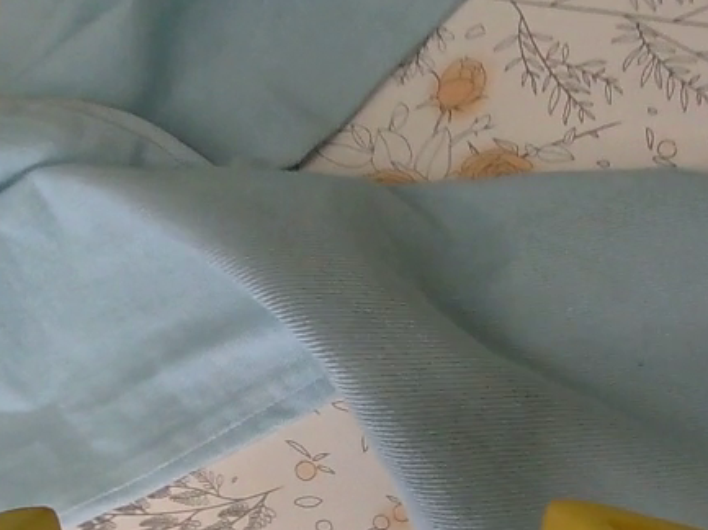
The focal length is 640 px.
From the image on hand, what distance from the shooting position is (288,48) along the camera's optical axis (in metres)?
0.261

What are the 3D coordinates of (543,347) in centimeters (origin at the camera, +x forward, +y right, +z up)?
(22.2, 6.4, -2.8)

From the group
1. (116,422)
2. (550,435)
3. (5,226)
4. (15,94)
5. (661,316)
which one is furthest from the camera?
(15,94)

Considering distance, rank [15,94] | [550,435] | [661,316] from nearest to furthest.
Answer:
[550,435]
[661,316]
[15,94]

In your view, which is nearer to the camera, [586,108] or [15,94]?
[586,108]

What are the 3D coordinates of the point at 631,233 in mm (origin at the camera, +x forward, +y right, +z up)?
(223, 93, 10)

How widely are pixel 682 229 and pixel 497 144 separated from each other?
0.221ft

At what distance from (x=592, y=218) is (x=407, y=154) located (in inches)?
2.73

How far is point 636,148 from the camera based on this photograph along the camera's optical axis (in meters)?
0.227

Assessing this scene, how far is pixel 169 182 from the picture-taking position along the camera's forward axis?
21.2 cm

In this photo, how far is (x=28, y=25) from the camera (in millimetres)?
294

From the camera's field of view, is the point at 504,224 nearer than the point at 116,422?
Yes

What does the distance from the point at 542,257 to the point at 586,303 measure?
0.069ft

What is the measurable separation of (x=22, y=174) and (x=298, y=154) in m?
0.106

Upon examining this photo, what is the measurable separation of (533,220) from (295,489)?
136 millimetres

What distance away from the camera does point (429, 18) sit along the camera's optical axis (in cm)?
24.8

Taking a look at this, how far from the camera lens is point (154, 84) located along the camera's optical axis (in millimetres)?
269

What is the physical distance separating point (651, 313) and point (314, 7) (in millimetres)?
170

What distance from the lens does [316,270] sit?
0.192 meters

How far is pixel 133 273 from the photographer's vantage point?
243 millimetres

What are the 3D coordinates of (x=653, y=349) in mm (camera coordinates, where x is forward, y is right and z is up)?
(218, 98, -28)

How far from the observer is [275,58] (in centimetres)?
26.2

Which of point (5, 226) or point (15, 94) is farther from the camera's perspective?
point (15, 94)
